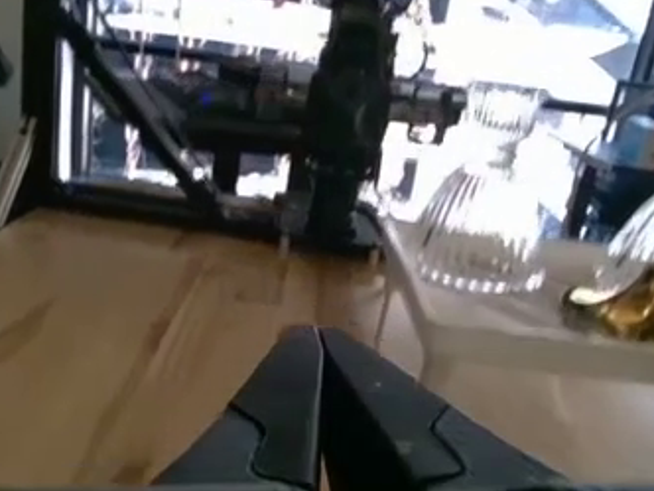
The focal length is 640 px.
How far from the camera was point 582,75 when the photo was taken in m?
3.619

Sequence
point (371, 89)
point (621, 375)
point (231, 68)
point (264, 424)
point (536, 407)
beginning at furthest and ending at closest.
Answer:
point (231, 68) → point (371, 89) → point (536, 407) → point (621, 375) → point (264, 424)

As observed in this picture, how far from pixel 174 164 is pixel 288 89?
0.215 metres

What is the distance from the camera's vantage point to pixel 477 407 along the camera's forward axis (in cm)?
48.8

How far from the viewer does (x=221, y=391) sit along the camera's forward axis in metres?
0.450

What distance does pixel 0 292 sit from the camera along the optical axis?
53.1cm

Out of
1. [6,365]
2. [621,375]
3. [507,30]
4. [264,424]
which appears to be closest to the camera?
[264,424]

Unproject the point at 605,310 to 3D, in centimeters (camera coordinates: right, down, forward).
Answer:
(11.4, 2.7, 27.5)

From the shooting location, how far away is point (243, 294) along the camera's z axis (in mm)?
612

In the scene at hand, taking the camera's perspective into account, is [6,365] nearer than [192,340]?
Yes

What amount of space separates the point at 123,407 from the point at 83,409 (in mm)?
25

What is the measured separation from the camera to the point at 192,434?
0.396 meters

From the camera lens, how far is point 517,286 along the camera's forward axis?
308 mm

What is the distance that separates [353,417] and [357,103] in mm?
508

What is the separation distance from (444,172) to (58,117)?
57.2 centimetres

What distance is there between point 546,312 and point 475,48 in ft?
11.767

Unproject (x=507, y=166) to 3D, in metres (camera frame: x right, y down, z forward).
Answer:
(0.084, -0.037, 0.310)

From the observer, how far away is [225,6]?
3236 millimetres

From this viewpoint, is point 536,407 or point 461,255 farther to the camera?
point 536,407

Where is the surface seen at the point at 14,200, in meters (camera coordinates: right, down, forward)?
(-0.365, -0.053, 0.715)

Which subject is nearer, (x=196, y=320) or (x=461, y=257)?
(x=461, y=257)

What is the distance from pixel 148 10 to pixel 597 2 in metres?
2.376

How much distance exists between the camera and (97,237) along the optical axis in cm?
69.2
